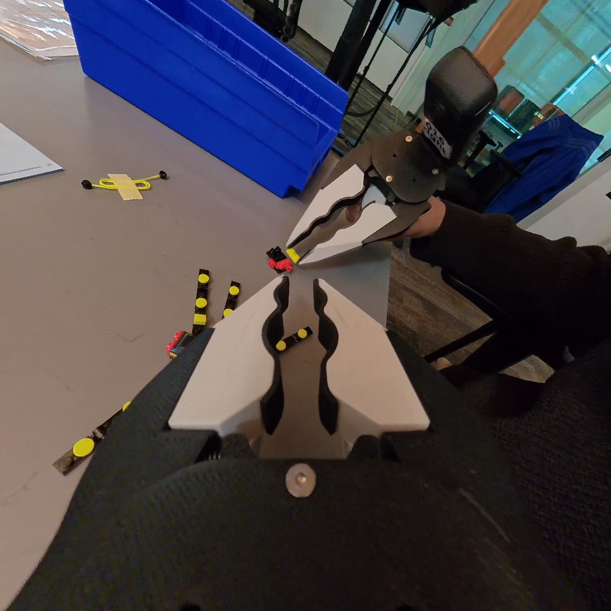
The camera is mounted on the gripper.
In this image, point (521, 272) is behind point (191, 439) by roughly 26.8 centimetres.
Of point (331, 194) and point (519, 66), the one in front from the camera's view is point (331, 194).
The distance between the lens and point (307, 328) is 23.0 centimetres.
Relative to the camera, point (113, 346) sits at a depth of 16.3 centimetres.
Going straight from point (521, 272) to point (191, 439) covers 41.2 centimetres.
A straight line from point (331, 194) to point (455, 142) would be 10.5 centimetres long.
Along the camera's viewing axis, point (455, 142) is 19.4 centimetres out.
